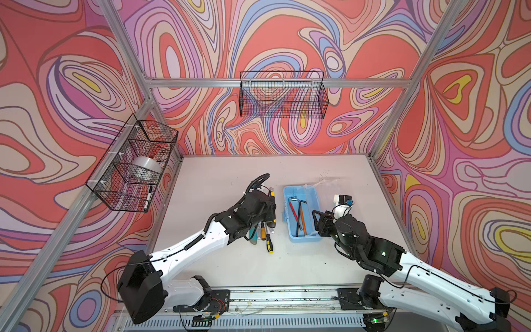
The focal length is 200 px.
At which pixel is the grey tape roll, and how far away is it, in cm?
(146, 169), 70.9 cm
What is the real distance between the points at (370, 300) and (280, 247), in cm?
36.6
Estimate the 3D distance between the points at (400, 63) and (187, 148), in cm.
117.9
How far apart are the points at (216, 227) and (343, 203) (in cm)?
37.7
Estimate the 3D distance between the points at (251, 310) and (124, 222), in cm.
59.6
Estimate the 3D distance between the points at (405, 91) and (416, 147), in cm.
26.6
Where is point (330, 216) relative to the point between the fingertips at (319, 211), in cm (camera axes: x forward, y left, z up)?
-9.1, -1.3, 0.0
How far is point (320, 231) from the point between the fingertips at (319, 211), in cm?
10.9
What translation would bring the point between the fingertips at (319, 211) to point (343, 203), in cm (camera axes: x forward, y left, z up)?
-11.8, -4.2, 4.6
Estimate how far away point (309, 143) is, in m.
1.226
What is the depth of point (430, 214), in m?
0.828
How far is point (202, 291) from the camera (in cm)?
62.5
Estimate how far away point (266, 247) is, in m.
0.865
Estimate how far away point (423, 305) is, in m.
0.547
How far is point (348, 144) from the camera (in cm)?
124.0
